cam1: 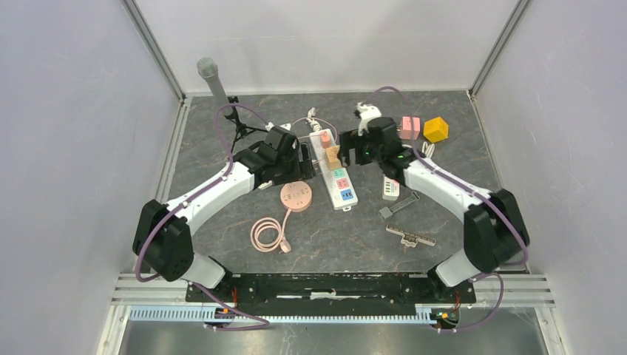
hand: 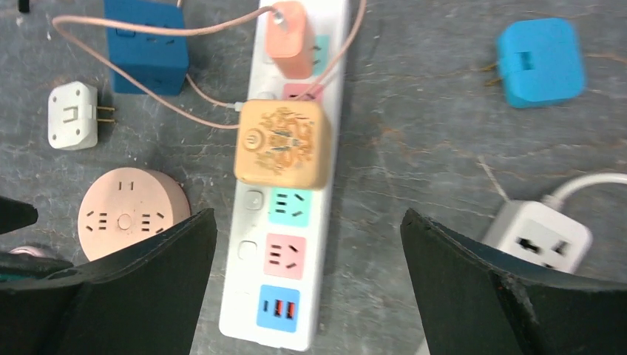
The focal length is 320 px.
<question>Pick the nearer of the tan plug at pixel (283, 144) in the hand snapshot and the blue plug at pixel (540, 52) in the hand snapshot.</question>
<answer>The tan plug</answer>
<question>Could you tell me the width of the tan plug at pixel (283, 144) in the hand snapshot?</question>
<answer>About 6.2 centimeters</answer>
